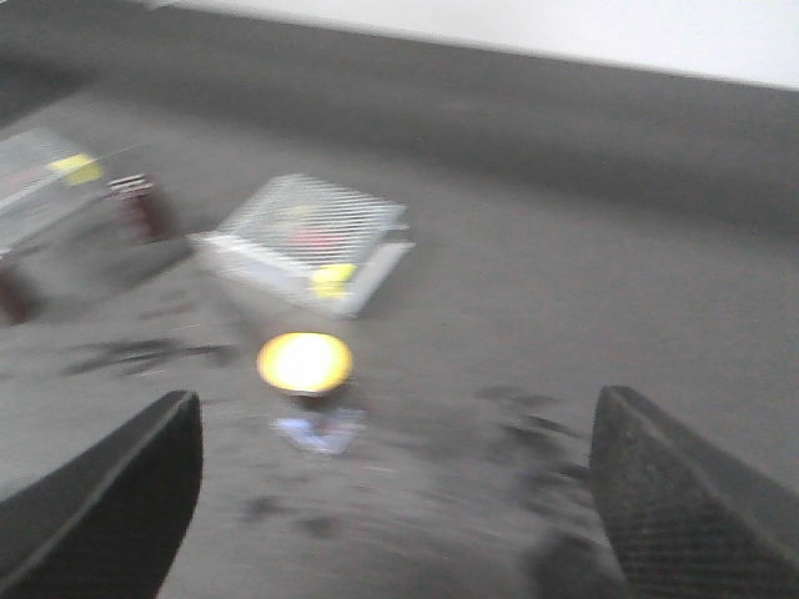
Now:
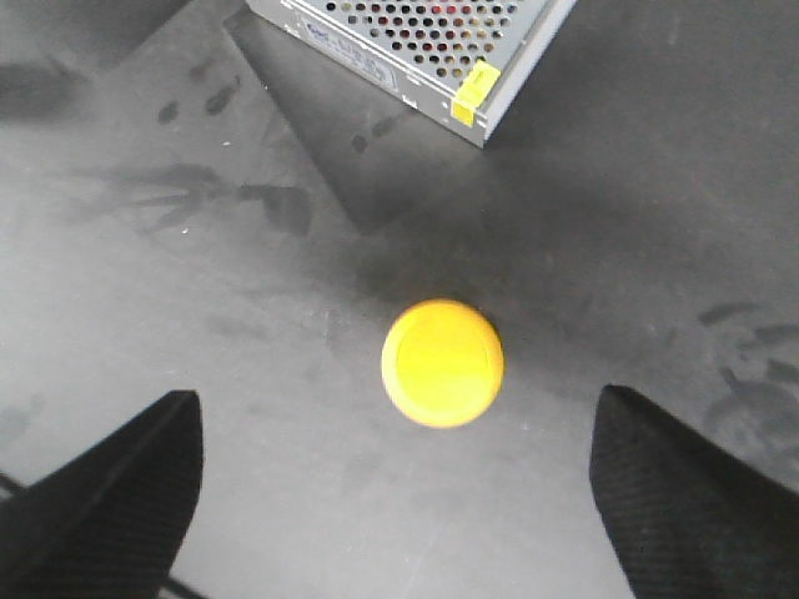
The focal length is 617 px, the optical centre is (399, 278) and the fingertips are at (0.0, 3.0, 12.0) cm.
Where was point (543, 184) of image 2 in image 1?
[389, 335]
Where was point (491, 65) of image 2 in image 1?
[346, 263]
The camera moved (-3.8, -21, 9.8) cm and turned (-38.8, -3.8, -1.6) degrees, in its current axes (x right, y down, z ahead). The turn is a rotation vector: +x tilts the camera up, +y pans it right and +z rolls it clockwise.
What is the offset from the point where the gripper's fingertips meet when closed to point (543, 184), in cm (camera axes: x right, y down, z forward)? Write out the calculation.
Same point in image 1: (389, 335)
Lens distortion: small
Without the rotation = (389, 335) rotated by (38.8, 3.8, 1.6) degrees = (439, -131)
Shift in y = -131 - 184 = -315 px
Pixels from centre = -131 - 278 = -409 px
Depth = (focal length * move down - pixels from centre * move ahead) / shift = (617 * (-21) - (-409) * 9.8) / (-315) = (-12957 - (-4008.2)) / (-315) = -8948.8 / (-315) = 28.4 cm
Right of the camera = (x - centre x) * depth / focal length = (543 - 399) * 28.4 / 617 = 6.6 cm
Down from the camera = (y - centre y) * depth / focal length = (184 - 278) * 28.4 / 617 = -4.3 cm
From the fingertips = (right, down, depth) - fingertips = (6.6, -4.3, 28.4) - (0.0, 3.0, 12.0) = (6.6, -7.3, 16.4) cm
Between the fingers? no
